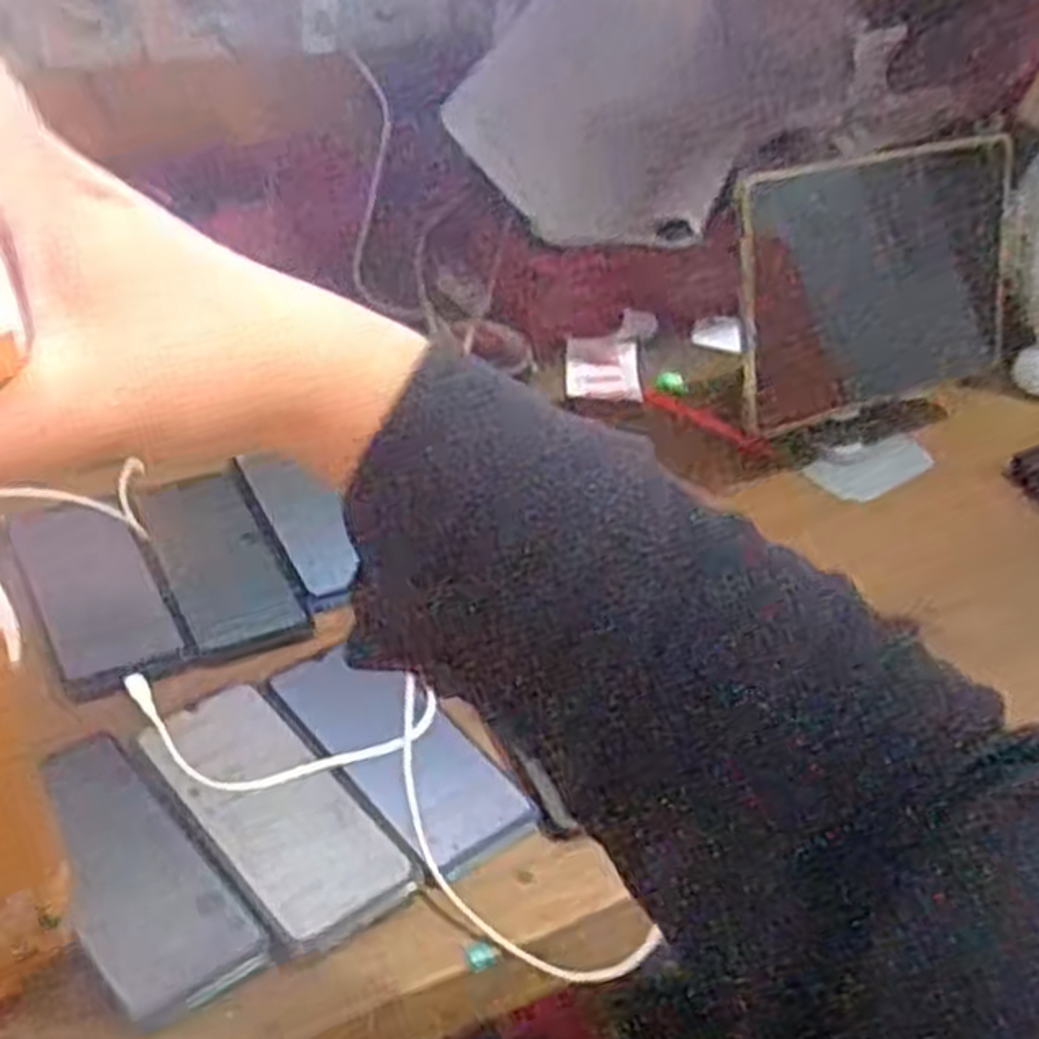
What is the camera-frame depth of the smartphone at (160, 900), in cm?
56.3
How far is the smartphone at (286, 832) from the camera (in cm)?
59.6
